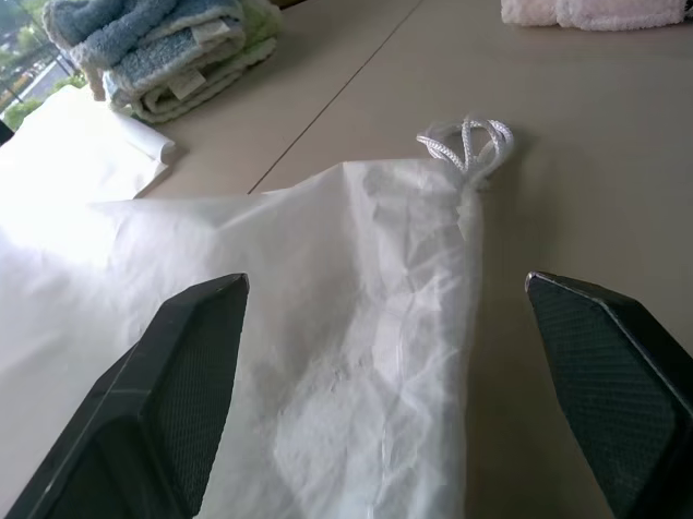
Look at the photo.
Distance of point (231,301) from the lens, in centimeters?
Approximately 8.9 cm.
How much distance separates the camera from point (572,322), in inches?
Approximately 3.2 in.
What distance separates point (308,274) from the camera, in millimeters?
Approximately 148 mm.
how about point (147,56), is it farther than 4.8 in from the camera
Yes.
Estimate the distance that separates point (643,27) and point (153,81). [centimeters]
Approximately 29.3 cm.
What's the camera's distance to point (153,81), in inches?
Approximately 11.8 in.
